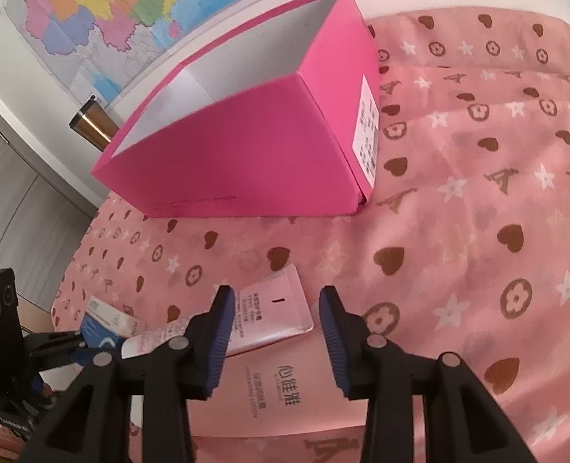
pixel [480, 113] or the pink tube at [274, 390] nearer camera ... pink tube at [274, 390]
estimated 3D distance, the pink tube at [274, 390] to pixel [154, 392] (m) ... 0.074
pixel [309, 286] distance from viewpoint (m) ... 0.157
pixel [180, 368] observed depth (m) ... 0.067
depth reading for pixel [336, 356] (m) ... 0.082
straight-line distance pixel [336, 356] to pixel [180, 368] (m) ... 0.052
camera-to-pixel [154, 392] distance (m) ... 0.054
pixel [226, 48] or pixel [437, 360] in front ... pixel [437, 360]
